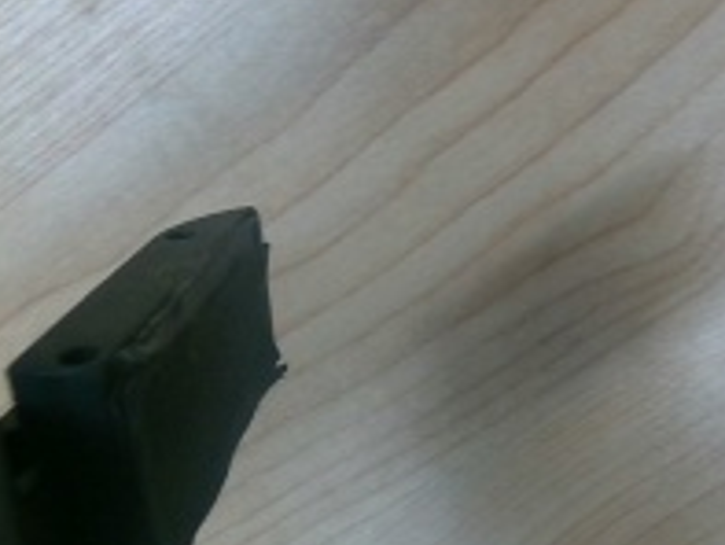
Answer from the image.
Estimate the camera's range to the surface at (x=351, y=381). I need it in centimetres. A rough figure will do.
About 15 centimetres from the camera.

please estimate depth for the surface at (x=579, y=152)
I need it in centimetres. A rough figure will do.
14 centimetres.

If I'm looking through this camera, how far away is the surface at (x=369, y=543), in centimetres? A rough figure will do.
That's 15 centimetres.

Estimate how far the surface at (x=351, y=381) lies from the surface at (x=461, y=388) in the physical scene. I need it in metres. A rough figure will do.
Roughly 0.02 metres in a straight line.

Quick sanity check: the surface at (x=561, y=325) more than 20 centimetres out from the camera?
no

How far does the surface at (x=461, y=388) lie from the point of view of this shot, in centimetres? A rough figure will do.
It's about 15 centimetres away.

